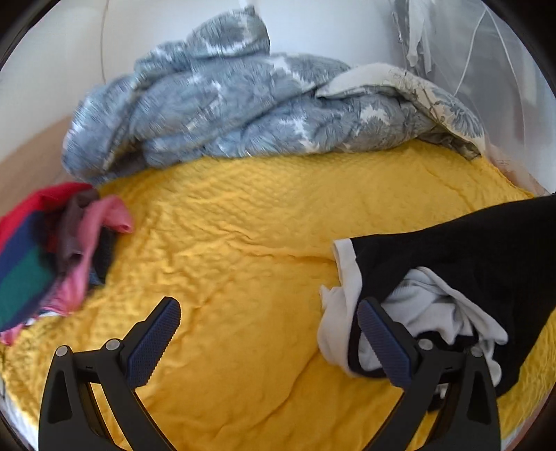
distance from camera to the grey floral duvet at (226, 111)	362 mm
measured distance the grey floral duvet at (226, 111) to the yellow bedspread at (243, 243)	279 mm
the point at (326, 374)/the yellow bedspread at (243, 243) closer to camera	the point at (326, 374)
the point at (299, 239) distance to camera	269 mm
the point at (293, 244) camera distance	263 mm
the point at (383, 182)/the point at (220, 152) closer to camera	the point at (383, 182)
depth at the point at (250, 177)	398 mm
the point at (135, 218) camera distance	333 mm
